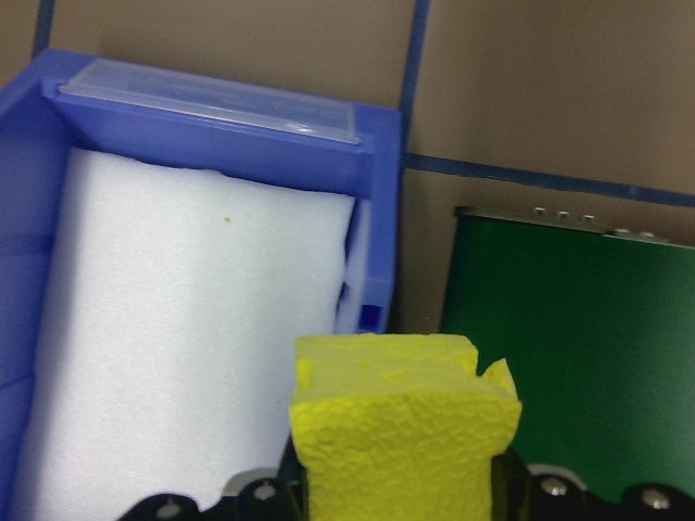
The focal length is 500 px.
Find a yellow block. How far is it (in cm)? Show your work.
Location: (403, 429)
Edges: (291, 427), (517, 427)
Size in pixels = 517 - 291 = 226 px
Actual size ≈ 5.6 cm
Depth = focal length × actual size / size in pixels = 500 × 5.6 / 226 = 12.4 cm
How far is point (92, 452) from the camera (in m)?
0.305
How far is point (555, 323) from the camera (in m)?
0.284
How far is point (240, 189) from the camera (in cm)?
30.9
